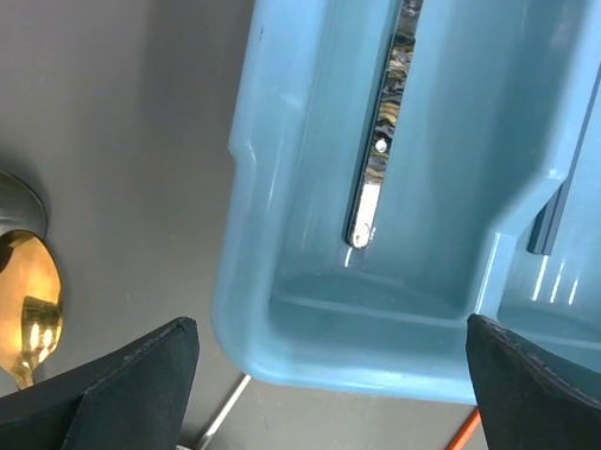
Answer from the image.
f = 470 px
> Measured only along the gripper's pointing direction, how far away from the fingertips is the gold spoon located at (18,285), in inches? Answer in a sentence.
Depth-wise, along the approach, the gold spoon located at (18,285) lies in front of the fingers by 2.1 in.
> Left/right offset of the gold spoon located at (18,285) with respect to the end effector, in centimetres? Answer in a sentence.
Relative to the jaws, the side-to-side position of the gold spoon located at (18,285) is 15.0 cm left.
